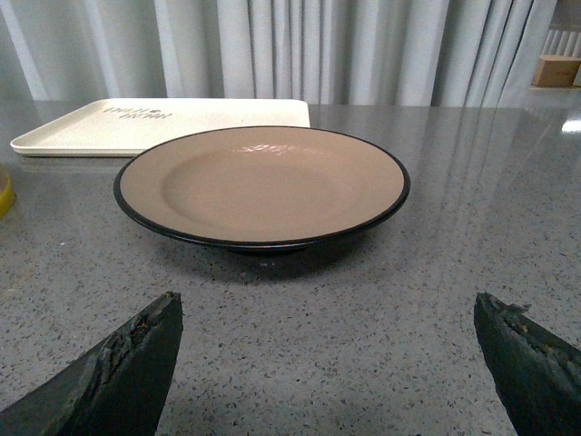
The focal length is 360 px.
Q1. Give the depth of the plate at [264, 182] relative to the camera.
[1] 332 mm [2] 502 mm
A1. [1]

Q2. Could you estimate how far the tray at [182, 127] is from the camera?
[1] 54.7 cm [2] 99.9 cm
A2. [1]

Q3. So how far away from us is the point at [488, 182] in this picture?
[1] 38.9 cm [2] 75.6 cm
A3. [1]

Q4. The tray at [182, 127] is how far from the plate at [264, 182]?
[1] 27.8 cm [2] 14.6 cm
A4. [1]

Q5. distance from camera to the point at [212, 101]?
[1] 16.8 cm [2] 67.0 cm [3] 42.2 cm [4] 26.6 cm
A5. [2]

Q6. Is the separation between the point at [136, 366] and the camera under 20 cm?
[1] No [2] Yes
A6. [2]

